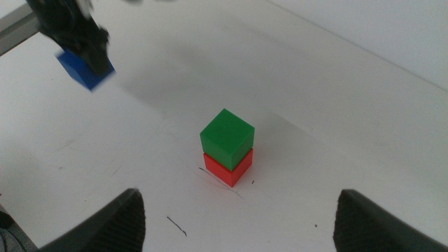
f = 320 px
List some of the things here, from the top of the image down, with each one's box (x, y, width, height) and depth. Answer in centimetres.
- green cube: [200, 109, 55, 62]; 38.4 cm
- red cube: [204, 148, 49, 40]; 44.3 cm

